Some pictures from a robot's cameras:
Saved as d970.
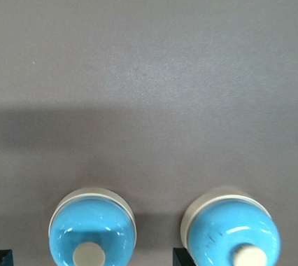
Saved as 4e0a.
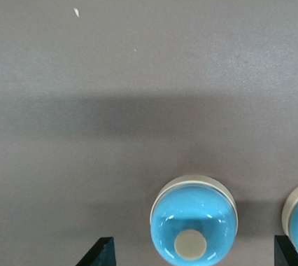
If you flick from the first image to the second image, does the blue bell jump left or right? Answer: right
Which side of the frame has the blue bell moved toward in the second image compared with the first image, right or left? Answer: right
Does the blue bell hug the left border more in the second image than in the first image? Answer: no
